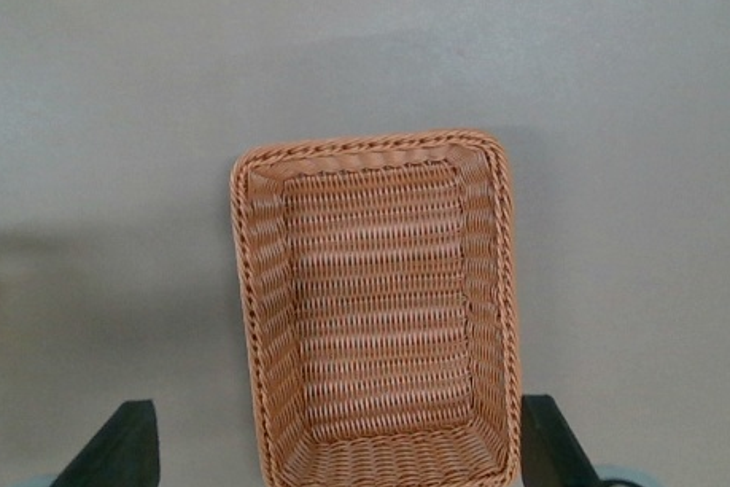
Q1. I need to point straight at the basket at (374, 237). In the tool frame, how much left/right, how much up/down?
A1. 0.009 metres to the right; 0.043 metres down

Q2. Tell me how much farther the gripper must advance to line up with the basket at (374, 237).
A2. 0.433 metres

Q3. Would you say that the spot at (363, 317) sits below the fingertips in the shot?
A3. no

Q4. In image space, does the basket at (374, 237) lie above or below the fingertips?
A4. above

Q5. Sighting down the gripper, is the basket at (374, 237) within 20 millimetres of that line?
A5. no

